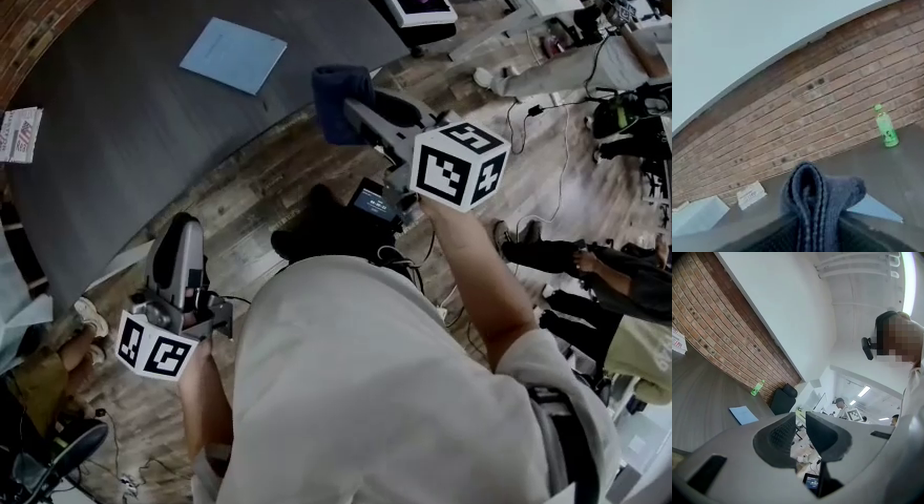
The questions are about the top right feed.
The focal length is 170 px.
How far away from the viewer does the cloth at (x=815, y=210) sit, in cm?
9.0

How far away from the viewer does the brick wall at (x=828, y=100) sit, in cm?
92.6

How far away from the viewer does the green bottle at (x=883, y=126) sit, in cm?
68.6

